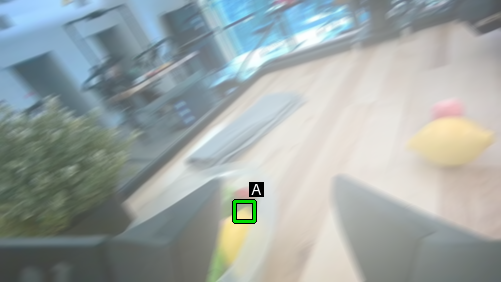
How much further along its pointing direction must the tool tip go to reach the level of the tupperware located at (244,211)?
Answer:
11.1 cm along the approach axis.
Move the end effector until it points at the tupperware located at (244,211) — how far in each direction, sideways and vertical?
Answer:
Slide 1.9 cm to the left and 9.0 cm down.
